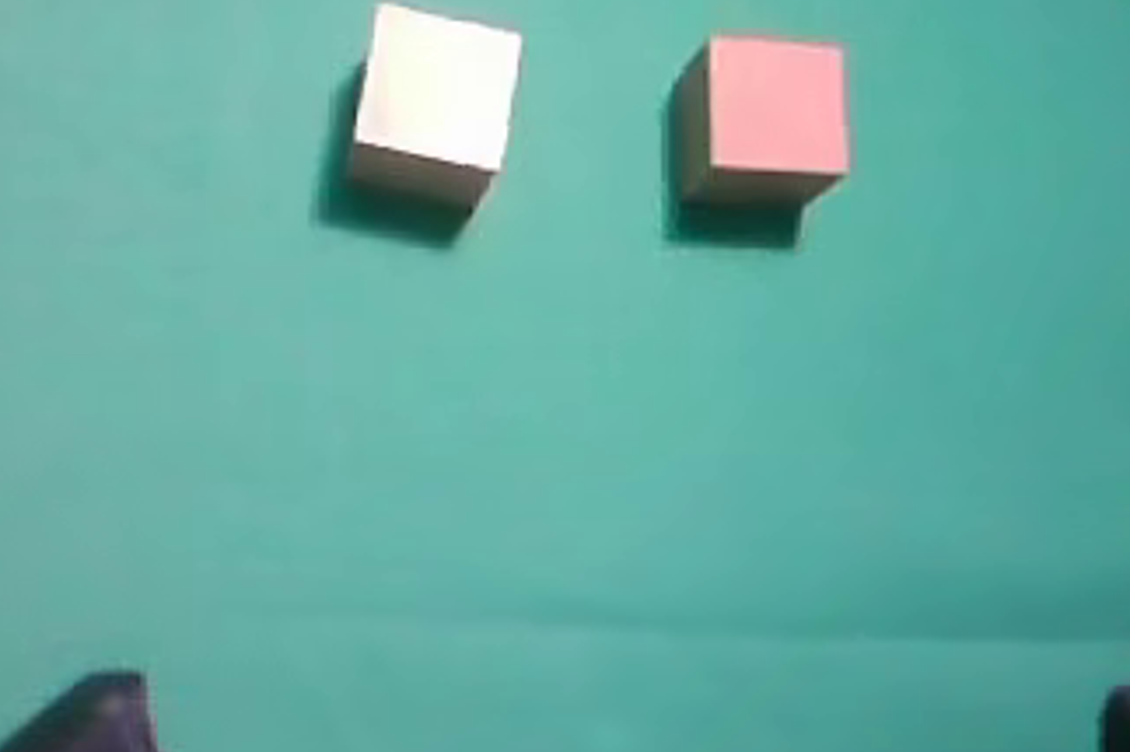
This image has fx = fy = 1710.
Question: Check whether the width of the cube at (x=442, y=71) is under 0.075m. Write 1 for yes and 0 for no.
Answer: 1

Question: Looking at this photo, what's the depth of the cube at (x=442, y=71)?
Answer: 353mm

